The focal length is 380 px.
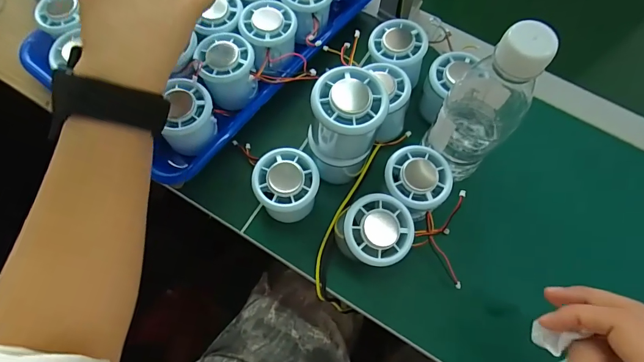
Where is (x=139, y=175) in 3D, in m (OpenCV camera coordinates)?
(-0.126, -0.004, 0.262)

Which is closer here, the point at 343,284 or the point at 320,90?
the point at 320,90

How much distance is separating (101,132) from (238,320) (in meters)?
0.370

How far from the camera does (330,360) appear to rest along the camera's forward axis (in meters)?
0.513

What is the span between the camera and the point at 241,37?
37.0 cm

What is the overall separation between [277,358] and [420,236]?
10.59 inches

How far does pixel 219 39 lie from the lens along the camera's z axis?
371mm

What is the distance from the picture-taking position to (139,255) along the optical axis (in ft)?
0.926

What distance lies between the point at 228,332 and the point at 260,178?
294 millimetres

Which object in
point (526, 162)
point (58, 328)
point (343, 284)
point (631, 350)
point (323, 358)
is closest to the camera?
point (631, 350)

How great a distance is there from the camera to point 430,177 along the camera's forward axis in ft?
1.069

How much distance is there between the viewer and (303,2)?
0.387 m

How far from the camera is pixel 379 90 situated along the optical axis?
0.288 metres

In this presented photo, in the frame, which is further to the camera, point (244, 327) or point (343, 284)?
point (244, 327)

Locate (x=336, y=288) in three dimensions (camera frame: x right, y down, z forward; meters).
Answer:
(0.014, 0.100, 0.354)

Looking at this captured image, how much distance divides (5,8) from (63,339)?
0.415 meters

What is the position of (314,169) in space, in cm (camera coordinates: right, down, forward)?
(-0.7, -1.0, 33.0)

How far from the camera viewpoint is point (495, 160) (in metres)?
0.470

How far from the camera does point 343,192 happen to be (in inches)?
14.76

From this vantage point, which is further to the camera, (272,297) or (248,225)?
(272,297)

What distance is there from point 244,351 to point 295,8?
0.413 meters

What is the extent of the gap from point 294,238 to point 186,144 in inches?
5.44

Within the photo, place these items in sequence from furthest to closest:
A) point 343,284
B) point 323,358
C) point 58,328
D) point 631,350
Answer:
point 323,358 > point 343,284 > point 58,328 > point 631,350
